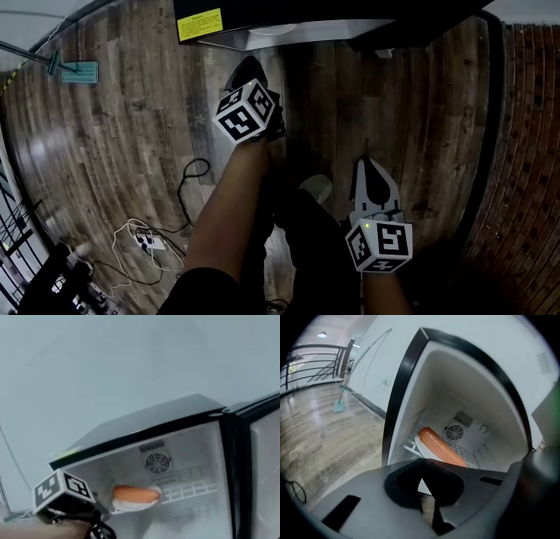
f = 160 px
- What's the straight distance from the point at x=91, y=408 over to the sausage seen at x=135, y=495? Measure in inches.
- 17.9 inches.
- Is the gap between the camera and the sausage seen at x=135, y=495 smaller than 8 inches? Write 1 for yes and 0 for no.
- 0
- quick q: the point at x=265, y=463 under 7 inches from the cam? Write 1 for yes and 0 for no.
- 0
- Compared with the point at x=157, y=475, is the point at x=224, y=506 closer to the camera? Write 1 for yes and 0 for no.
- 1
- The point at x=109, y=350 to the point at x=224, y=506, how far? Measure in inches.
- 27.0 inches.
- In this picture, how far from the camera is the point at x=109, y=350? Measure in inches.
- 26.0 inches.
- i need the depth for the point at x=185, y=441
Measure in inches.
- 20.2 inches.
